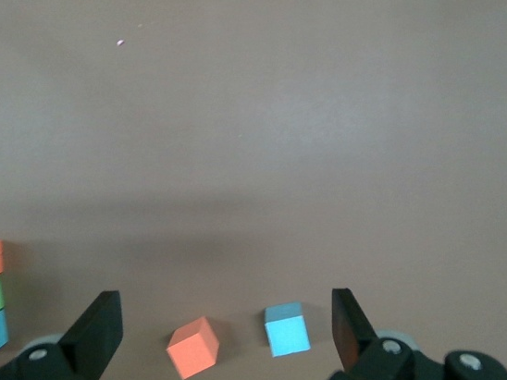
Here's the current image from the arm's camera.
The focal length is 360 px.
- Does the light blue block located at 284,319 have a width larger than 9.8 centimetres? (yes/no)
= no
